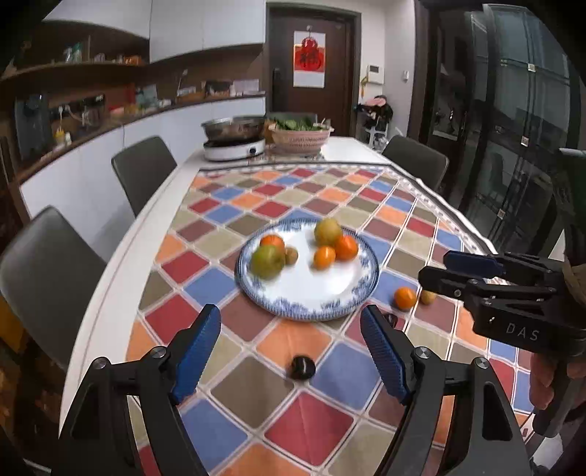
From the viewpoint of this photo, the kiwi at (291, 254) is 33.6cm away.
Depth comparison of the blue-rimmed white plate at (311, 304) and the steel pan at (234, 129): the farther is the steel pan.
The dark round fruit at (303, 367) is at a depth of 20.5cm.
The surface at (450, 228) lies at roughly 45.0cm from the camera.
Seen from the camera, the surface at (123, 118) lies at a depth of 106.0cm.
Looking through the camera, the surface at (297, 248) is about 37.8cm away.
